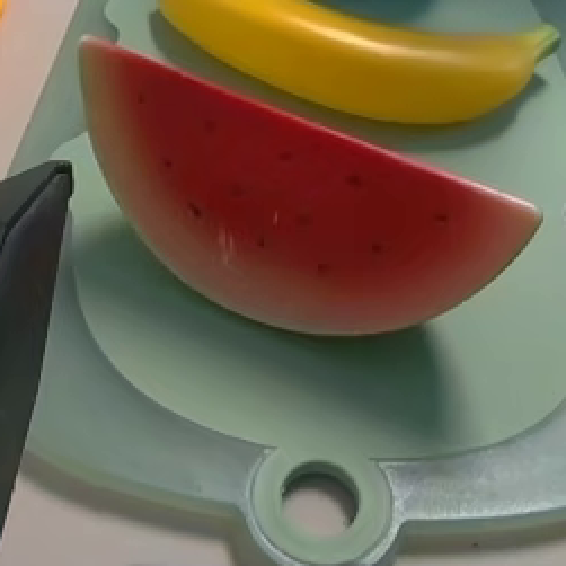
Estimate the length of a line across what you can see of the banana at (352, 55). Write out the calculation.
Real size: about 13.8 cm
Edges: (177, 28), (527, 83)
Size in the image = sqrt((527 - 177)^2 + (83 - 28)^2) = 354 px
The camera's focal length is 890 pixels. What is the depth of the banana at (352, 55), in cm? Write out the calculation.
Depth = focal length * real size / size in the image = 890 * 13.8 / 354 = 34.7 cm
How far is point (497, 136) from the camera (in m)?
0.329
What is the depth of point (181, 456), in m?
0.229
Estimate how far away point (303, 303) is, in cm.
24.2
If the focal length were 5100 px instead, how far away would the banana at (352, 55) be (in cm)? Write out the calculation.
Depth = focal length * real size / size in the image = 5100 * 13.8 / 354 = 198.8 cm
